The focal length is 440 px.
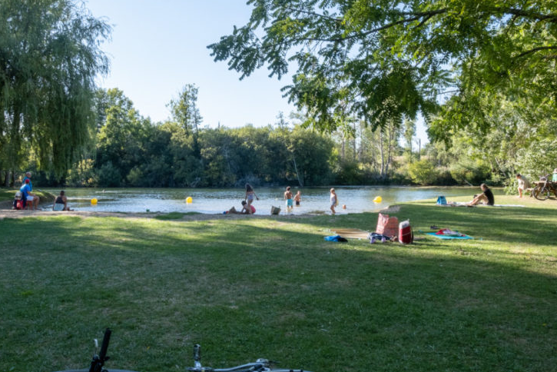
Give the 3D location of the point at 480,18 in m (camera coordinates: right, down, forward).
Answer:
(2.86, -2.39, 6.28)

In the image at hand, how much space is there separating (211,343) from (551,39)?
9193 mm

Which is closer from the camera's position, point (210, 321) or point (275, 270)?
point (210, 321)

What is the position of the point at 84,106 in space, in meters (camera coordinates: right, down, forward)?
(-9.37, -3.83, 20.48)

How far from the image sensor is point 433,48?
623cm

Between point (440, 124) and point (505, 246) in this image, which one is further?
point (505, 246)

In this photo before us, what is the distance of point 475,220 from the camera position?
50.4ft

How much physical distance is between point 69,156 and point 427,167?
52532 millimetres

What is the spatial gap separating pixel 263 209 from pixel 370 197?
1679cm

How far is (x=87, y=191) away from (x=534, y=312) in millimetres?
44172

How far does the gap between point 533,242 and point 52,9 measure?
72.6 feet

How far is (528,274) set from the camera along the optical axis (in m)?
7.21

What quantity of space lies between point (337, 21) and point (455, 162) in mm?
55084

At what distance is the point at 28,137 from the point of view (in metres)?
20.4

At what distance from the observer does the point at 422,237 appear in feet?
37.3

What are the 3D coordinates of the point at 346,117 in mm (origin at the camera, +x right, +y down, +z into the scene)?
(1109, -1132, 7277)

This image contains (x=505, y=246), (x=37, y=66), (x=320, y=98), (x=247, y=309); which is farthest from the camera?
(x=37, y=66)

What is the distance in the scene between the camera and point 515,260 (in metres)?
8.24

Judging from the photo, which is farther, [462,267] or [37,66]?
[37,66]

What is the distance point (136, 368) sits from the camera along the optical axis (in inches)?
141

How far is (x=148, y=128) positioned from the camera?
213ft

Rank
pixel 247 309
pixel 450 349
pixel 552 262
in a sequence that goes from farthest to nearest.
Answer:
pixel 552 262 > pixel 247 309 > pixel 450 349

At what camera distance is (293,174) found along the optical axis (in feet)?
213
